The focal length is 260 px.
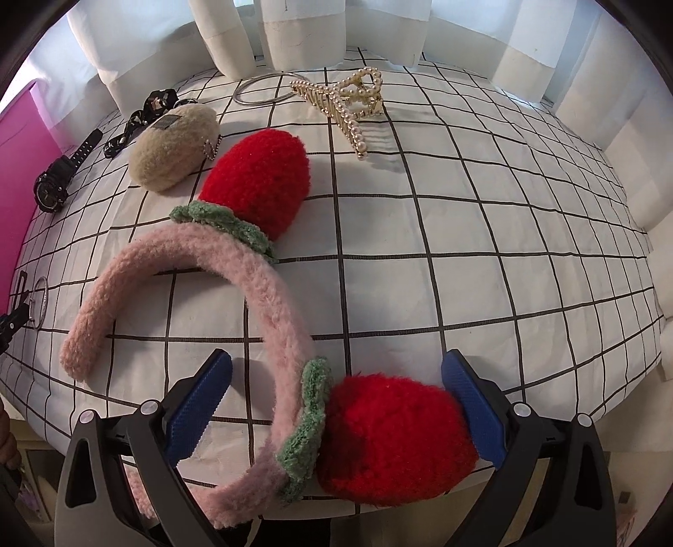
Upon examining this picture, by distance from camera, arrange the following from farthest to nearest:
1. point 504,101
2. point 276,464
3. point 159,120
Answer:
point 504,101, point 159,120, point 276,464

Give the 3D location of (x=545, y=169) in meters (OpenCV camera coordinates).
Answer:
(0.192, -0.109, 0.164)

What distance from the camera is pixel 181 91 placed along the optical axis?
0.676 feet

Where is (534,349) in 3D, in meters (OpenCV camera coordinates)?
(0.110, 0.035, 0.112)

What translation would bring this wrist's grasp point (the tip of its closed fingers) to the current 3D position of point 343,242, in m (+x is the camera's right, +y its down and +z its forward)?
(0.002, -0.059, 0.002)

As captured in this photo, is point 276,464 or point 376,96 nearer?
point 276,464

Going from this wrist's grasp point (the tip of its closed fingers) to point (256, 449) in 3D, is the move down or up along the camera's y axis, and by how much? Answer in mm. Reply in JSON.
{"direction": "down", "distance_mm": 37}

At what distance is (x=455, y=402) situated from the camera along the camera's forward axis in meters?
0.082

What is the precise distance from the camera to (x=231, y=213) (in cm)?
10.0

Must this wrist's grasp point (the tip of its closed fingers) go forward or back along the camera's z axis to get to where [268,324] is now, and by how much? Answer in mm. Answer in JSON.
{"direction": "back", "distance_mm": 40}

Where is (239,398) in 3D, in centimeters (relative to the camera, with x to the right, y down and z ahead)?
(-4.5, 5.1, 10.5)

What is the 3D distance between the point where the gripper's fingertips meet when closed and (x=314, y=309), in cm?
3.0

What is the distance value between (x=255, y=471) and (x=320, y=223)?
119 millimetres

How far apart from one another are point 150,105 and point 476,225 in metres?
0.314

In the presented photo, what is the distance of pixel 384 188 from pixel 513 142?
15.7cm

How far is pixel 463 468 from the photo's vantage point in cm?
6.8

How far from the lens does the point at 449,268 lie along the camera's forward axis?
0.128 m

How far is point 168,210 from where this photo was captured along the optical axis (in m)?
0.141

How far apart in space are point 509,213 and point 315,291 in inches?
5.40

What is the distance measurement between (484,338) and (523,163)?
16.6 cm

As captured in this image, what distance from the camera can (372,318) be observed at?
118 mm

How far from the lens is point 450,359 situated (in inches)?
3.99

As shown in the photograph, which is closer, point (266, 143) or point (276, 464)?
point (276, 464)

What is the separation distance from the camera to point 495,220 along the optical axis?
140mm

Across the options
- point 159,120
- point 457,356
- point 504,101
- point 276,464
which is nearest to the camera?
point 276,464

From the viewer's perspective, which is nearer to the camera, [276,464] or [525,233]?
[276,464]

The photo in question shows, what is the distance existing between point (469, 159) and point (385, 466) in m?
0.194
